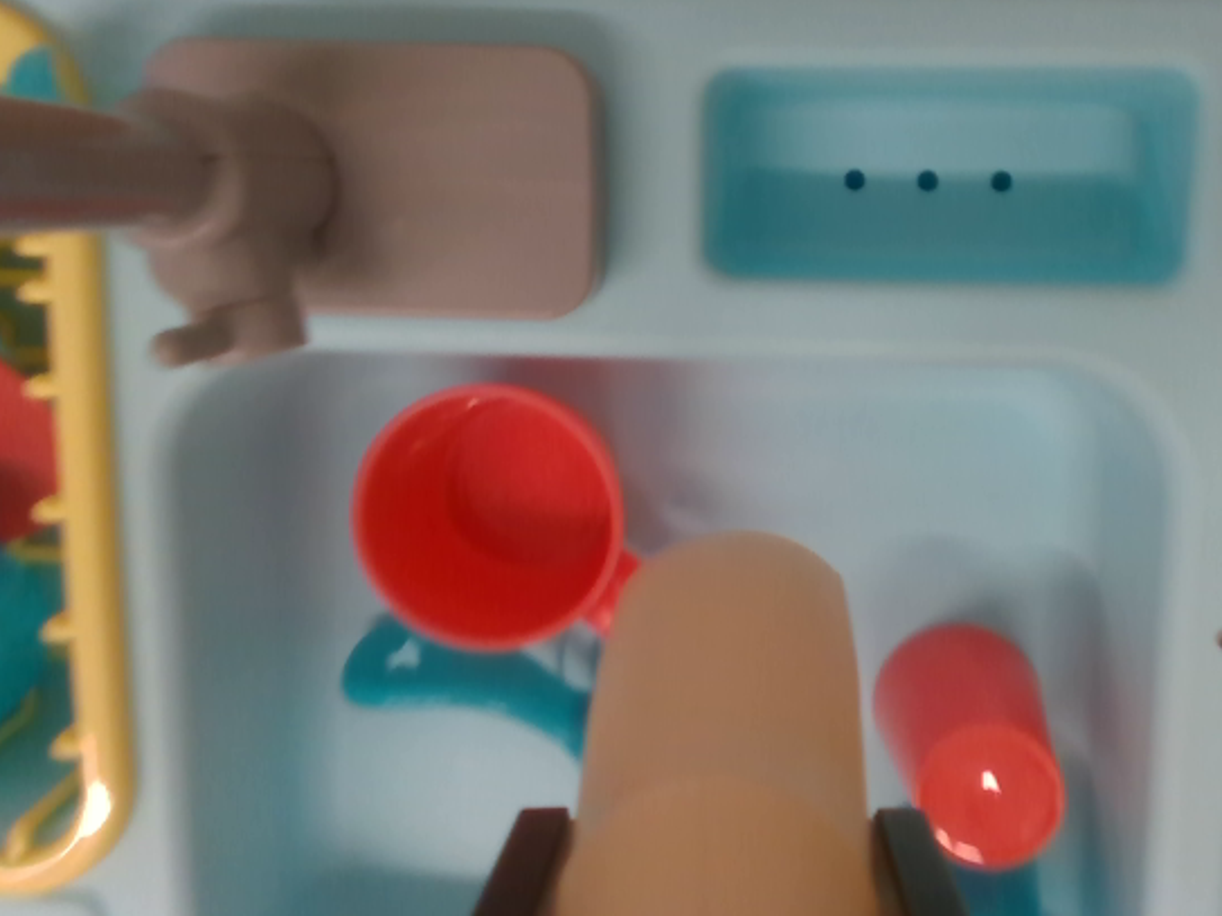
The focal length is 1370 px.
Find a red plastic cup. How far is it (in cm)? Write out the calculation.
Location: (955, 701)
Edge pixels: (899, 766), (1046, 729)
Size in the image = √((1046 - 899)² + (766 - 729)²) = 152 px
True size ≈ 3.2 cm
Depth = focal length · true size / size in the image = 1370 · 3.2 / 152 = 28.8 cm
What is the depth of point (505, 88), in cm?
24.8
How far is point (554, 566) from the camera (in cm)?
33.2
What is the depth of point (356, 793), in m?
0.351
